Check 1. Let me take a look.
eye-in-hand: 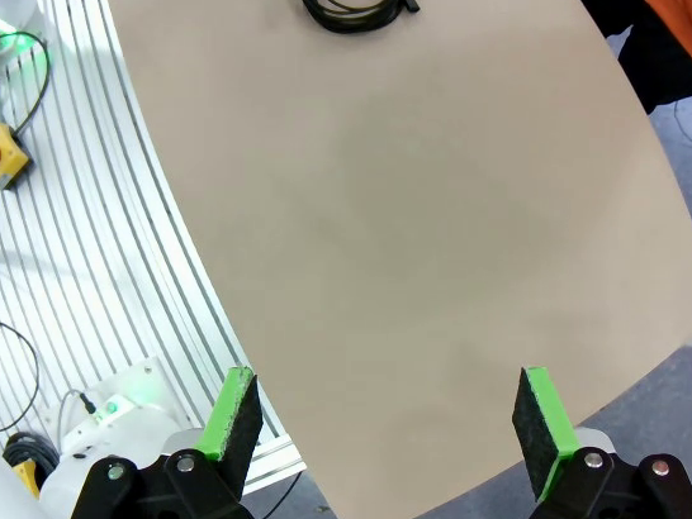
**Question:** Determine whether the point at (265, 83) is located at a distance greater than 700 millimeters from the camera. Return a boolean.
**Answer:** false

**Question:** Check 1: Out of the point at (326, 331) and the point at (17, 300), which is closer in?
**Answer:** The closer one is the point at (326, 331).

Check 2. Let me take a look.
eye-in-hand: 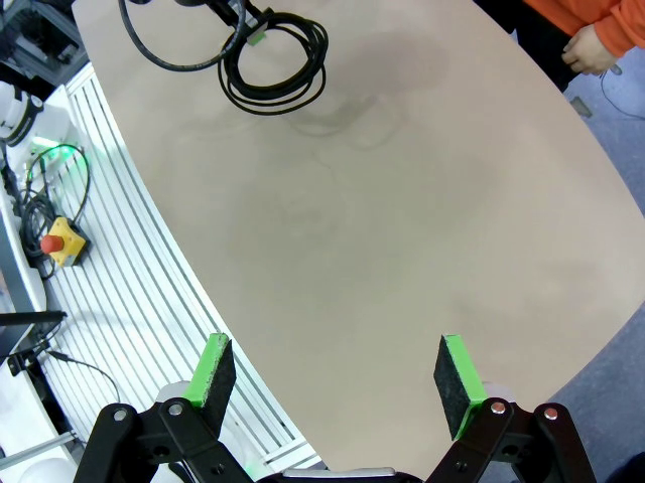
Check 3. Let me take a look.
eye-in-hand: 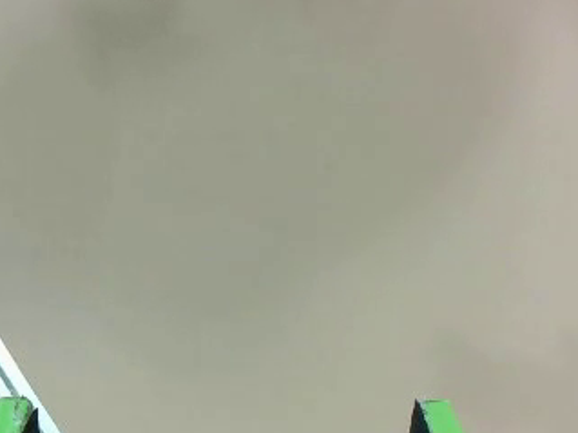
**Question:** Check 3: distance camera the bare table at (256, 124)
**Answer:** I'd estimate 467 millimeters.

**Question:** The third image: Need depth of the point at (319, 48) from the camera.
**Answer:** The camera is 474 millimeters from the point at (319, 48).

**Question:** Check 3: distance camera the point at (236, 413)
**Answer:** Around 442 millimeters.

